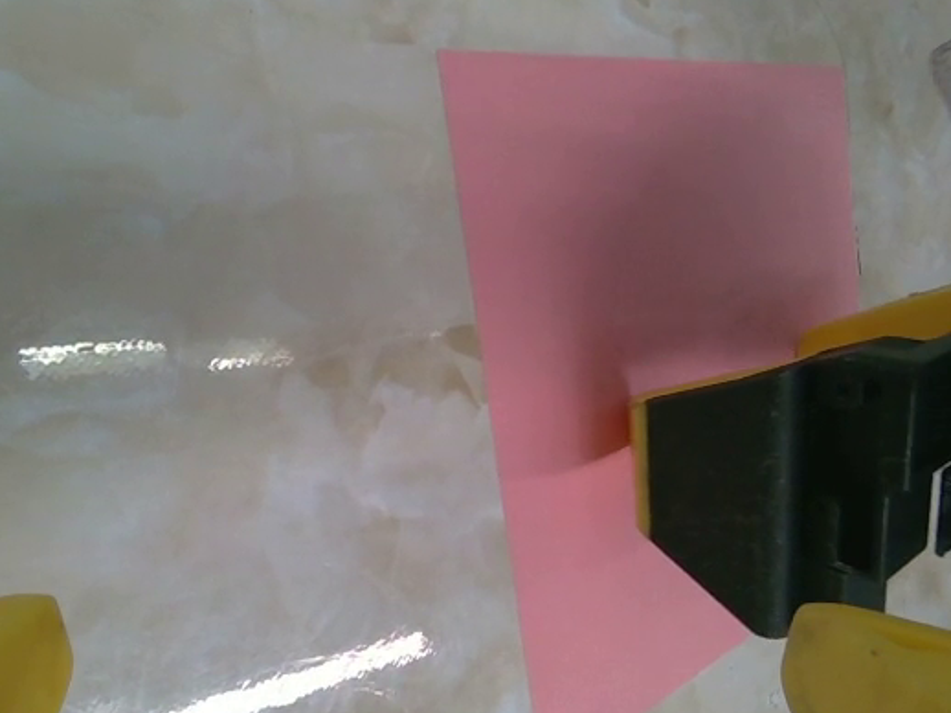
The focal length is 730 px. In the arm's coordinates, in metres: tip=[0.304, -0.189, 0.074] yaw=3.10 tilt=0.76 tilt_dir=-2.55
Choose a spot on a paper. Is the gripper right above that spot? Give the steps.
Paper: at (660, 214)
Where the gripper would land: (239, 538)
Offset right in the image ≈ 0.127 m
Offset up in the image ≈ 0.076 m
Image right, in the arm's axes = (cos(yaw), sin(yaw)) = (cos(3.10), sin(3.10)) = (-0.999, 0.042)
Image up, in the arm's axes = (-sin(yaw), cos(yaw)) = (-0.042, -0.999)
Move = offset right × image right + offset up × image up = 0.127 × (-0.999, 0.042) + 0.076 × (-0.042, -0.999) = (-0.130, -0.071) m
New position = tip + move = (0.304, -0.189) + (-0.130, -0.071) = (0.174, -0.260) m
Length of the move = √((-0.130)² + (-0.071)²) = 0.148 m
Lined up (within 0.02 m)? 0.148 ≥ 0.02, so no
